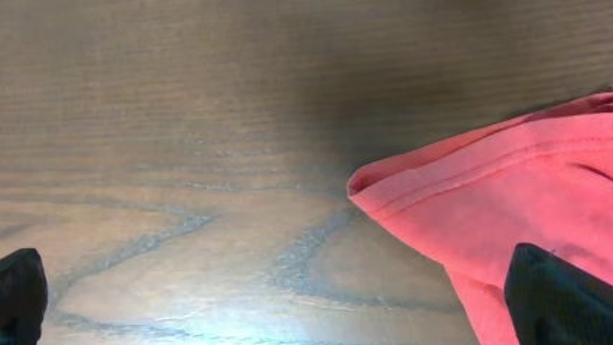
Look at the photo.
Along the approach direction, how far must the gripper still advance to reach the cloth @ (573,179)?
129 millimetres

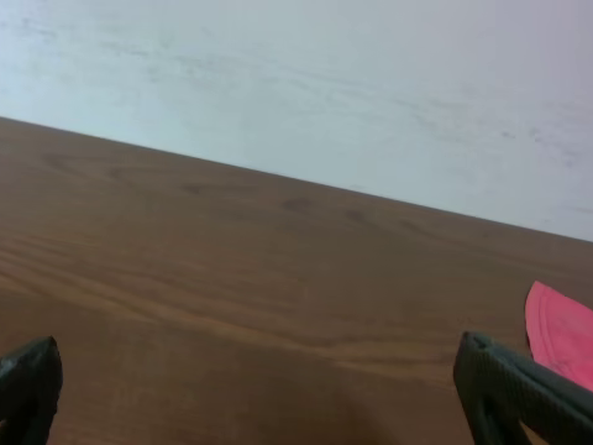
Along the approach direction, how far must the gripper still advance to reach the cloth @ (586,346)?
228 millimetres

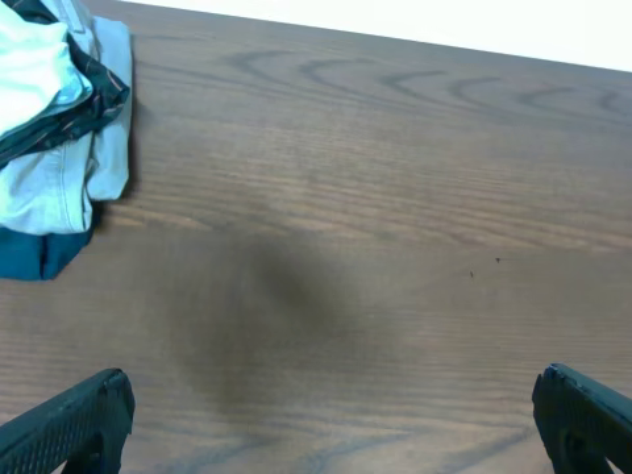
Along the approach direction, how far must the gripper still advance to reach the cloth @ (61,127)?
275 millimetres

